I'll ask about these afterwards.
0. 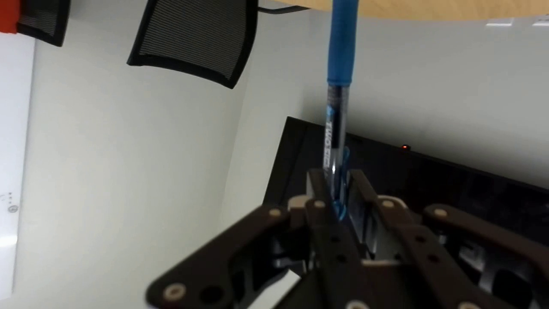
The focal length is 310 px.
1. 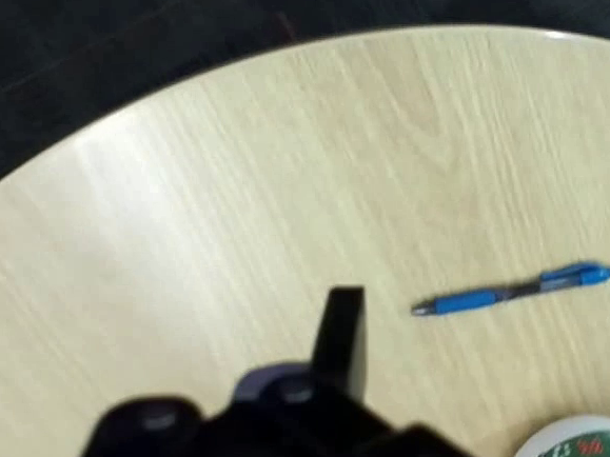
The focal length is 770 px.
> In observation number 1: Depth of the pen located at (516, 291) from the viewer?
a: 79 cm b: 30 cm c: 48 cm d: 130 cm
c: 48 cm
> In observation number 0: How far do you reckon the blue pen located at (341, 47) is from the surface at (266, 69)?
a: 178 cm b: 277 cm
a: 178 cm
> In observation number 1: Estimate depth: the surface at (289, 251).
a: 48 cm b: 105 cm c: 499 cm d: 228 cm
a: 48 cm
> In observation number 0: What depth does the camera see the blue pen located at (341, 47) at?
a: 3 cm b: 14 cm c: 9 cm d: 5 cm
b: 14 cm
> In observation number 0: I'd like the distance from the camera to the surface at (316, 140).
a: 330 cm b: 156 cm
b: 156 cm
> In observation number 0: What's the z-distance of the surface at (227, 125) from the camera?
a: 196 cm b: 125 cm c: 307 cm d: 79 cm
a: 196 cm
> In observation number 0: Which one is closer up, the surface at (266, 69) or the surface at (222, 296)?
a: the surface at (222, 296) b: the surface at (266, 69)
a: the surface at (222, 296)
